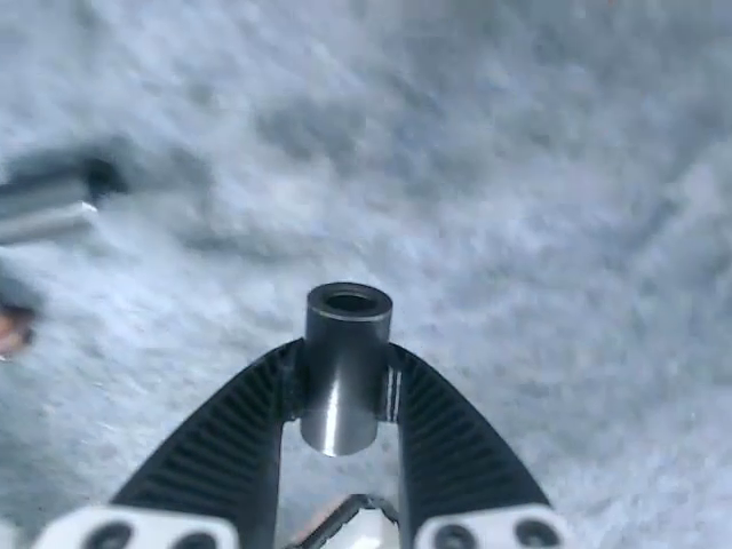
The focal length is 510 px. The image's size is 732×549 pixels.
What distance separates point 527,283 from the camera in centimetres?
16.9

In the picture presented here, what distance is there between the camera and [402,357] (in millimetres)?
121

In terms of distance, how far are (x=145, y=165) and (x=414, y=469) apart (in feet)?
0.371

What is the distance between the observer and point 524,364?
0.188 meters

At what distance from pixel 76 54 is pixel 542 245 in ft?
0.460

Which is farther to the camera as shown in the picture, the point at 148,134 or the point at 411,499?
the point at 148,134

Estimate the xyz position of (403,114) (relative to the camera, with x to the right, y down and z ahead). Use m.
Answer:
(0.007, -0.043, 0.140)

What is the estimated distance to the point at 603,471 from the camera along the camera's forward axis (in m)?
0.221

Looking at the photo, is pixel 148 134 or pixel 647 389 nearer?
pixel 148 134

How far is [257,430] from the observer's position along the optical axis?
0.318 feet

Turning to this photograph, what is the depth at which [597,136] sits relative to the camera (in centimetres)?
14.3

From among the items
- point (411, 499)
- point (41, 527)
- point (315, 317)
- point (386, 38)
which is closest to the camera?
point (411, 499)

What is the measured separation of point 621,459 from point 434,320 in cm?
11.0

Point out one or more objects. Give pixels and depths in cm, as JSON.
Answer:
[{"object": "held sleeve", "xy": [347, 344], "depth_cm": 10.7}]

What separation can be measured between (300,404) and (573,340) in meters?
0.109

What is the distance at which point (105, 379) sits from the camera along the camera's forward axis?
191mm

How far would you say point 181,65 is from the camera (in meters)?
0.134

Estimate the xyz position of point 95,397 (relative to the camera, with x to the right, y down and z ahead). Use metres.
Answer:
(-0.106, 0.046, 0.196)
